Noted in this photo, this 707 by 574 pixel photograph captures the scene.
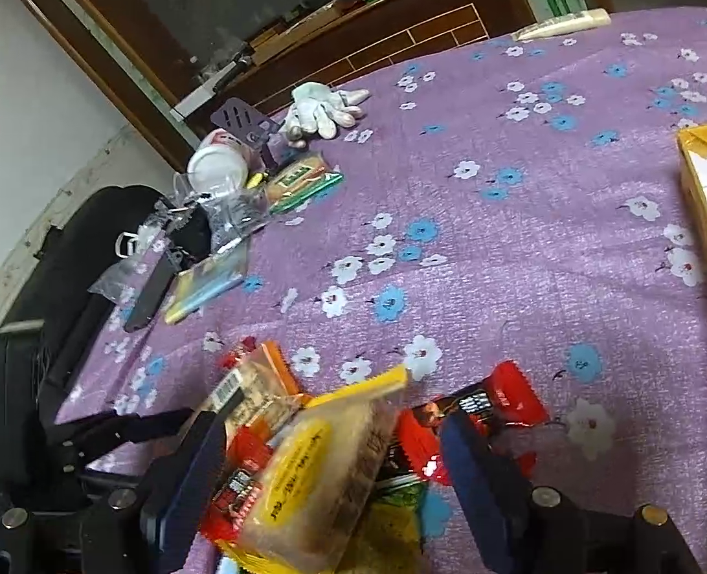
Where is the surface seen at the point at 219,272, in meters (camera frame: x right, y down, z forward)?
(-0.137, -0.016, 0.393)

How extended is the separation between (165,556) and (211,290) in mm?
333

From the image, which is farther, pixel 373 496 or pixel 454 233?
pixel 454 233

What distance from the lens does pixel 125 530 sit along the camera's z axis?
0.185ft

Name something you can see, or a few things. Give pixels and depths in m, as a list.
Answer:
- glossy yellow cracker pack [323,479]: 0.146 m
- purple flowered tablecloth [498,239]: 0.237 m

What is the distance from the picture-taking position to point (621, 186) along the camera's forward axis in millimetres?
208

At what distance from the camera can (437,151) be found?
33.8cm

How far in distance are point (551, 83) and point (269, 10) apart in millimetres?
1263

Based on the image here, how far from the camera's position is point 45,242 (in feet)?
3.87

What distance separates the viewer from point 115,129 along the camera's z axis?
150.9 cm

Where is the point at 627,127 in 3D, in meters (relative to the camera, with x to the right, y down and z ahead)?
(0.211, -0.126, 0.236)

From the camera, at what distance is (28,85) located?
43.86 inches

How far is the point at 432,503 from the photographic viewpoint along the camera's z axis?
15.4cm

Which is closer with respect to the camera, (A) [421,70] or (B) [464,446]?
(B) [464,446]

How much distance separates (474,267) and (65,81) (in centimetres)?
194.3

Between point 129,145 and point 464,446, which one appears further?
point 129,145

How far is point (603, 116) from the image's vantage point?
0.26 metres

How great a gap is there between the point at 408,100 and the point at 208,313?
0.34 m
